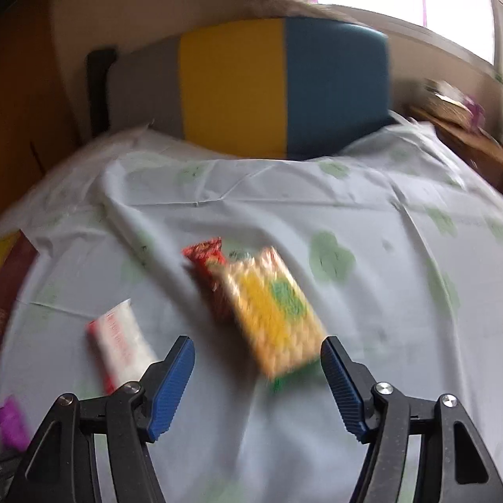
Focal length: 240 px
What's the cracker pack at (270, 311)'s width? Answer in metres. 0.047 metres.
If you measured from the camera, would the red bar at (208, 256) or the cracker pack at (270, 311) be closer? The cracker pack.
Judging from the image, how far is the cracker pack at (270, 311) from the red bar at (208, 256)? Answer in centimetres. 8.0 centimetres.
